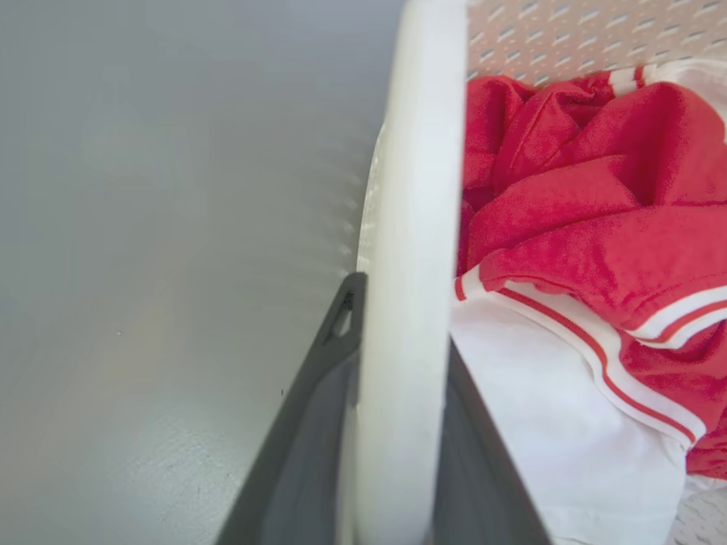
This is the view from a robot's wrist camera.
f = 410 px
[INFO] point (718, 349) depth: 15.9 centimetres
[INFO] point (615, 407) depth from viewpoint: 16.9 centimetres
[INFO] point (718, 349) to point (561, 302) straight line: 6.8 centimetres
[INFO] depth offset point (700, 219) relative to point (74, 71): -8.6 centimetres
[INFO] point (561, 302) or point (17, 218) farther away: point (17, 218)
